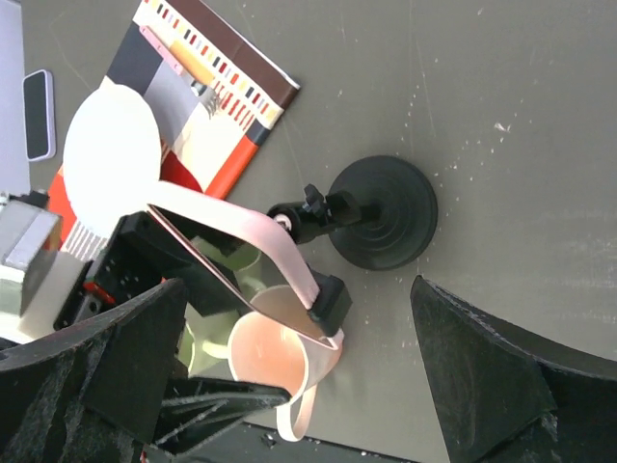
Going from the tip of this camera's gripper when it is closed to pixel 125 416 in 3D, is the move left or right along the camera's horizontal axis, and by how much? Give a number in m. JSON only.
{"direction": "left", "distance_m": 0.044}

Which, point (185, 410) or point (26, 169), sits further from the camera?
point (26, 169)

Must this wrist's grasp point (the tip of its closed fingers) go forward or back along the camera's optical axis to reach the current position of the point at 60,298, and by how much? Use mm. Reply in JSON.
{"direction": "forward", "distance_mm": 48}

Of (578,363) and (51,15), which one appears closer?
(578,363)

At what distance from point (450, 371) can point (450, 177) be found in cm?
26.7

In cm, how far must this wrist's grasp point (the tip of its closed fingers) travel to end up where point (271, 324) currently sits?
25.8

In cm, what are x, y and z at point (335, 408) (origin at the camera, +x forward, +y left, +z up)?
(40.5, -2.9, -18.7)

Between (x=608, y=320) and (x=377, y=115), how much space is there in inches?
10.37

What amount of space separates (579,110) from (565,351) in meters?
0.297

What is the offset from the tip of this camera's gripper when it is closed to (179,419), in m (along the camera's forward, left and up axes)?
(0.064, 0.069, -0.085)

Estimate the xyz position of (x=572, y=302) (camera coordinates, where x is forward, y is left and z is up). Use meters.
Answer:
(0.303, -0.214, -0.055)

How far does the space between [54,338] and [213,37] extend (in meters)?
0.476

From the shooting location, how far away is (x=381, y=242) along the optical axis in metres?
0.365

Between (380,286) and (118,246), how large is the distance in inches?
9.57

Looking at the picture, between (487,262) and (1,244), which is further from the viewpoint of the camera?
(487,262)

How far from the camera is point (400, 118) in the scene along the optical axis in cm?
36.6

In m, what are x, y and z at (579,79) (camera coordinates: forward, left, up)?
(0.298, -0.216, 0.124)

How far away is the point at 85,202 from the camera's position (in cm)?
55.0

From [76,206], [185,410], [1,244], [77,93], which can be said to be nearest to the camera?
[1,244]

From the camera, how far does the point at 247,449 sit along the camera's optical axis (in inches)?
18.08

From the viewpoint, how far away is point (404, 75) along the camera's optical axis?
363mm

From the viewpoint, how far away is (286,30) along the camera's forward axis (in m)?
0.424

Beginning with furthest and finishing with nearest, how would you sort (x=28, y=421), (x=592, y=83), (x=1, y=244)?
(x=592, y=83) > (x=1, y=244) > (x=28, y=421)

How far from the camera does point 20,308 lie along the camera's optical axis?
175 millimetres

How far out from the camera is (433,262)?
1.160ft

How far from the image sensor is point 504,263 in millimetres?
325

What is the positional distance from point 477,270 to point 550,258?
0.188 ft
